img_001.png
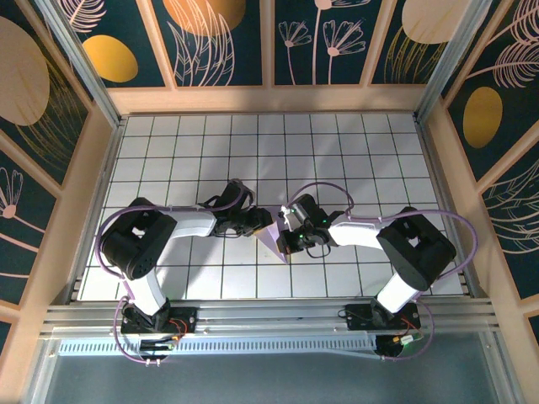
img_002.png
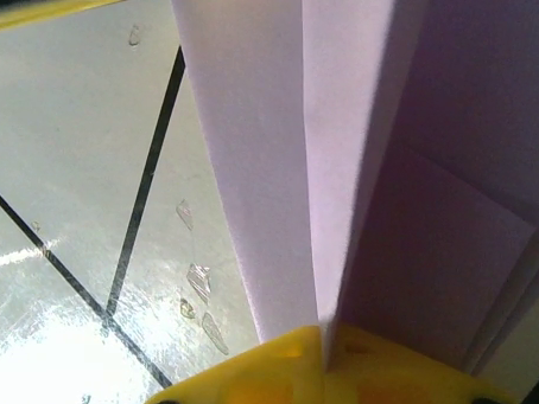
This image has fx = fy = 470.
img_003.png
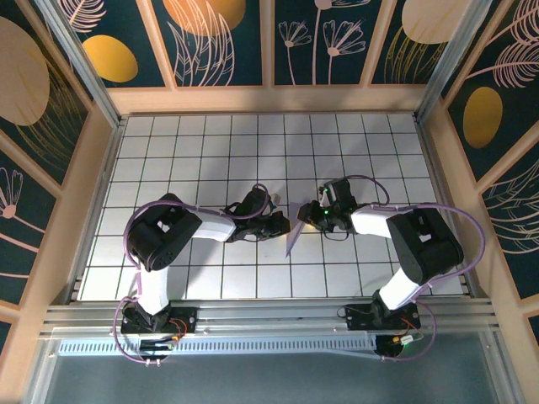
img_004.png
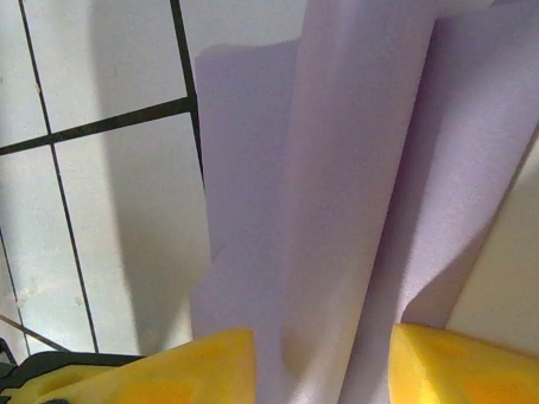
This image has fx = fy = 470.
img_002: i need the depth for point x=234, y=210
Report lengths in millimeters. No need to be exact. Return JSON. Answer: {"result_mm": 110}
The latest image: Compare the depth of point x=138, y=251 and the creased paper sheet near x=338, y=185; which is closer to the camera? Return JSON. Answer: {"result": "creased paper sheet near x=338, y=185"}
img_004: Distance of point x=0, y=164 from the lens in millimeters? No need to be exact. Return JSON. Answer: {"result_mm": 249}
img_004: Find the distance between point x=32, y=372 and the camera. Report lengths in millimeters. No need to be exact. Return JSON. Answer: {"result_mm": 147}
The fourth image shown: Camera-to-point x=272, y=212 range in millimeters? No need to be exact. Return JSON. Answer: {"result_mm": 110}
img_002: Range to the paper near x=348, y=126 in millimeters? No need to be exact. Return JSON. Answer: {"result_mm": 90}
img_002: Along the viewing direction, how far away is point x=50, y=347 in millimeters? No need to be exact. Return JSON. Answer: {"result_mm": 176}
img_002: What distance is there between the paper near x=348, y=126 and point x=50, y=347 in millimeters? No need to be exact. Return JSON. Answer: {"result_mm": 143}
